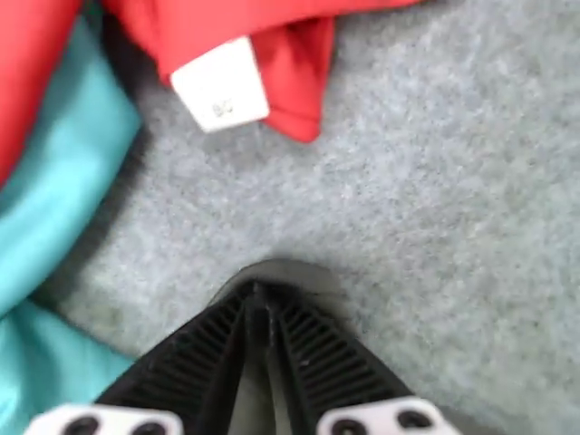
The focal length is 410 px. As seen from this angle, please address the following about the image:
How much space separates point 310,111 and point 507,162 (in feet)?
0.20

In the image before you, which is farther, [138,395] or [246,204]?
[246,204]

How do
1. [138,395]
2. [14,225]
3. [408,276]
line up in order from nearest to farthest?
[138,395]
[14,225]
[408,276]

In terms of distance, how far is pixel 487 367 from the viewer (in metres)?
0.14

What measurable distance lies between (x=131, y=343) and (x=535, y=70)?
14.0 cm

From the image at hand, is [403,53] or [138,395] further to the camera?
[403,53]

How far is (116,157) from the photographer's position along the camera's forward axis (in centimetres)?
10.3

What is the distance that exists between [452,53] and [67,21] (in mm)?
91

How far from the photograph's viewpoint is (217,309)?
4.23 inches

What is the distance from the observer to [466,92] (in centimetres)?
11.1

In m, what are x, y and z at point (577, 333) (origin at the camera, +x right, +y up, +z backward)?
(0.096, -0.038, -0.132)

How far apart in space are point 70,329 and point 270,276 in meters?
0.06

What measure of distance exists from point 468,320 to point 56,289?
126mm

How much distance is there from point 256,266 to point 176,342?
34mm

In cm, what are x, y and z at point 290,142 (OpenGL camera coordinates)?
(0.3, 1.9, -11.3)

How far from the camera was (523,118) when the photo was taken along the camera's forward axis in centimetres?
11.2

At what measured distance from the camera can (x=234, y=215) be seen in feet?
0.39

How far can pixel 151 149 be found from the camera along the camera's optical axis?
11.3 cm

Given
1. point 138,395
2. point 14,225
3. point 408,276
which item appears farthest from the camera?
point 408,276

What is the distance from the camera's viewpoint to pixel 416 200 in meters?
0.12

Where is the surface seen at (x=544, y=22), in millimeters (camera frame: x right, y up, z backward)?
(68, 49, -106)

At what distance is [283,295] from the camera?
0.374ft

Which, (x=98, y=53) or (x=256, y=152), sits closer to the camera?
(x=98, y=53)
